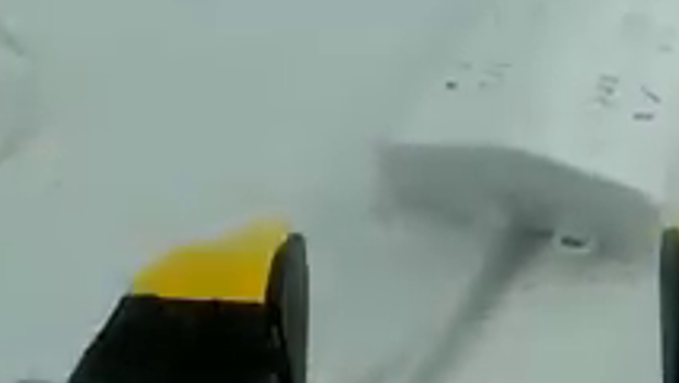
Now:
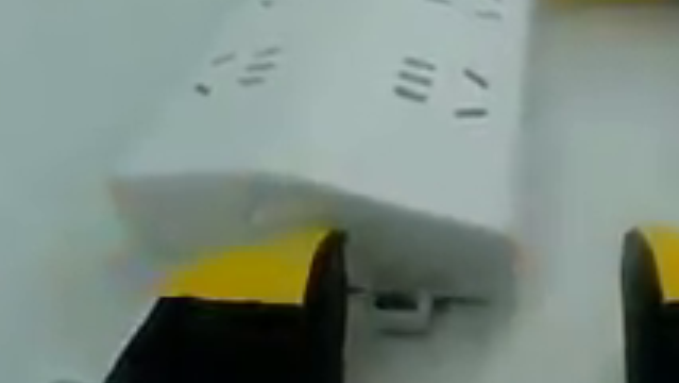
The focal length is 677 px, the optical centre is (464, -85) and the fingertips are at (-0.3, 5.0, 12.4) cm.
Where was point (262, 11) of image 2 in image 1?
[494, 29]
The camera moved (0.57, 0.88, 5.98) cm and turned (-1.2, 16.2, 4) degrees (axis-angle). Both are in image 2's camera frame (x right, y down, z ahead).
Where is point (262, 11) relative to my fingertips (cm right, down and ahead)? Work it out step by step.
In image 1: (494, 29)
Lens distortion: too large to triangulate
Estimated depth: about 16.4 cm
Right of the camera: about -5.1 cm
Down from the camera: about 2.4 cm
Offset = (right, down, depth) - fingertips = (-5.1, 2.4, 16.4) - (-0.3, 5.0, 12.4) = (-4.8, -2.6, 4.0) cm
Would the fingertips close on that exact spot? no
